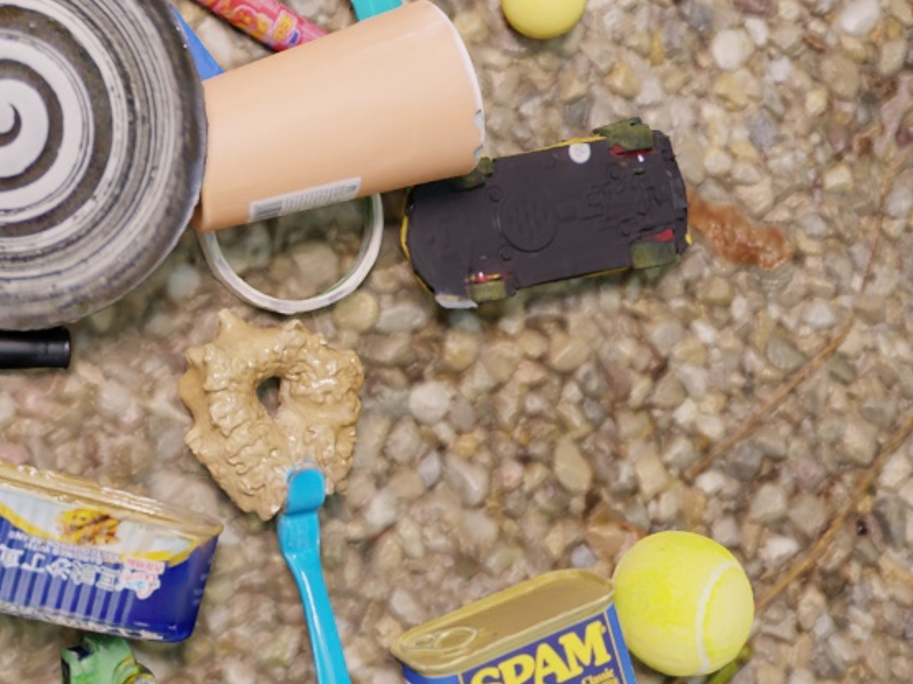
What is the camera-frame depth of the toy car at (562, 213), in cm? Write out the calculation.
Opposite edges: (409, 257), (684, 182)
Actual span across the view ≈ 13.3 cm
Span in the image = sqrt((684 - 409)^2 + (257 - 182)^2) = 285 px
Focal length ≈ 1510 px
Depth = focal length * actual span / span in the image = 1510 * 13.3 / 285 = 70.5 cm
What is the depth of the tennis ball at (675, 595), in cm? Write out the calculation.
Opposite edges: (683, 531), (683, 677)
Actual span across the view ≈ 6.7 cm
Span in the image = 677 - 531 = 146 px
Depth = focal length * actual span / span in the image = 1510 * 6.7 / 146 = 69.3 cm
